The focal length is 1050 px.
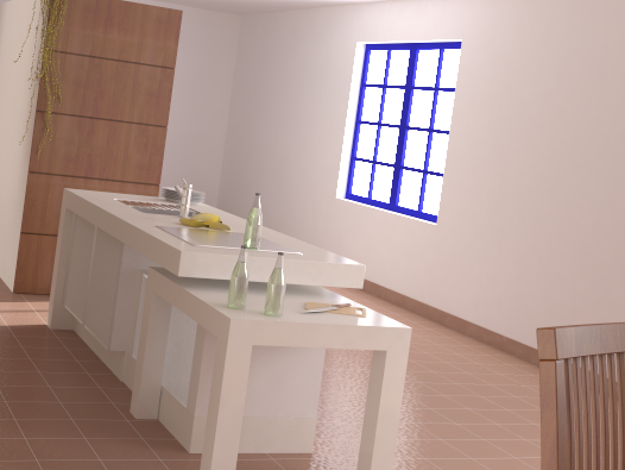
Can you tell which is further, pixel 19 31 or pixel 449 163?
pixel 449 163

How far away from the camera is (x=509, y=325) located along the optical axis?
7286 mm

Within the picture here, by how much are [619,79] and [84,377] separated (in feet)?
12.0

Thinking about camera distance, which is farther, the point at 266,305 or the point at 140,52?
the point at 140,52

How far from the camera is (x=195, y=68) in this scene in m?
12.0

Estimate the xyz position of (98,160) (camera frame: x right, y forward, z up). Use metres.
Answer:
(-1.43, 6.95, 0.50)

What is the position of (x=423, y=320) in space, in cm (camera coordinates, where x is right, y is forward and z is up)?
(83, 805, -64)

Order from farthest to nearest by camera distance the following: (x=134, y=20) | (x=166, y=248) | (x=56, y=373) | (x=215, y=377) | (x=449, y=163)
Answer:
(x=449, y=163), (x=134, y=20), (x=56, y=373), (x=166, y=248), (x=215, y=377)

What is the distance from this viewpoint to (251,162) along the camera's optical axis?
1157cm

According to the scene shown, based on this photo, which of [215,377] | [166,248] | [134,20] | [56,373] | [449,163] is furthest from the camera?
[449,163]

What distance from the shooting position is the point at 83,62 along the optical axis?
6800mm

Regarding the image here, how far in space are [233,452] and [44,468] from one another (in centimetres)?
69

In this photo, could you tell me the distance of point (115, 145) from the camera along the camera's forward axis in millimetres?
6981

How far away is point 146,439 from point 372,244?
4912 mm

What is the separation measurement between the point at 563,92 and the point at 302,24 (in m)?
4.28

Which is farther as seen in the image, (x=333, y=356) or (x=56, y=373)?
(x=333, y=356)

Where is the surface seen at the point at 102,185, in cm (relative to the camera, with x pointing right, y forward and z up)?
(-140, 699, 33)

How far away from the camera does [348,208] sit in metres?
9.46

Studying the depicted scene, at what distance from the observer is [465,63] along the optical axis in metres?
7.96

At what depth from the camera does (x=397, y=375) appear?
404 centimetres

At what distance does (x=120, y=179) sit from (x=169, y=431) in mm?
2904

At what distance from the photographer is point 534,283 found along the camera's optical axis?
23.2 feet

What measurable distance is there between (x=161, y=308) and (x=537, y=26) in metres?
3.86
